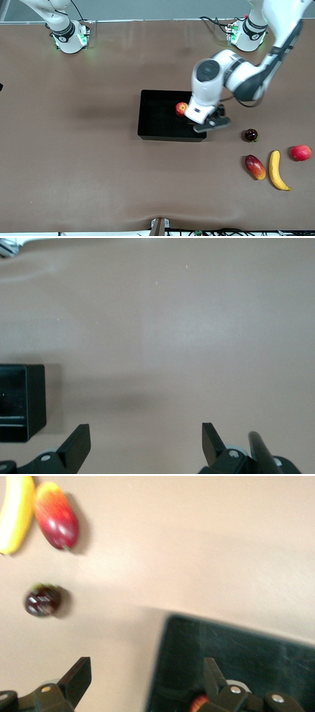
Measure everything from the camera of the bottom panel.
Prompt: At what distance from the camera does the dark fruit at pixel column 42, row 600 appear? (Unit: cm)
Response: Approximately 33.3 centimetres.

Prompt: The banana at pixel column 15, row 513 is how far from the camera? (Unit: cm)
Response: Around 36.1 centimetres.

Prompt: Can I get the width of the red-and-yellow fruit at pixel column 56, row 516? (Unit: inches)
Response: It's about 2.5 inches across.

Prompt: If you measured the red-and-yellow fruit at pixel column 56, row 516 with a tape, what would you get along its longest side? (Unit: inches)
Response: Probably 4.8 inches.

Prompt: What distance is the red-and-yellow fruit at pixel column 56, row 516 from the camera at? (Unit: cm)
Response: Approximately 31.8 centimetres.

